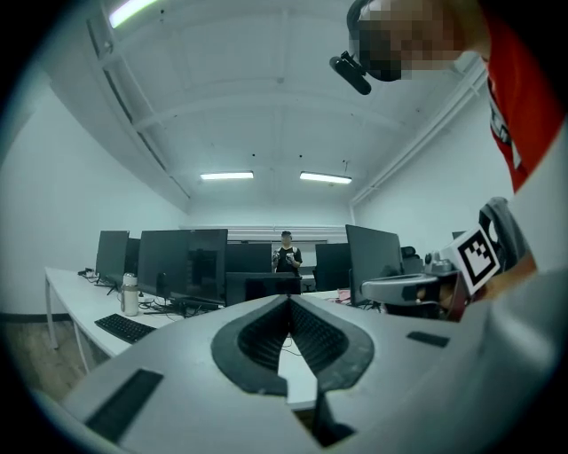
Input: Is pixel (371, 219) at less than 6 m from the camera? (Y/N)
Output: Y
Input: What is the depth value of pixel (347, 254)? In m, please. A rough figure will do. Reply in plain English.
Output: Pixel (347, 254) sits about 1.0 m away.
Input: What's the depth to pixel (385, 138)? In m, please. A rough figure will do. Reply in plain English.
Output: 2.1 m or so.
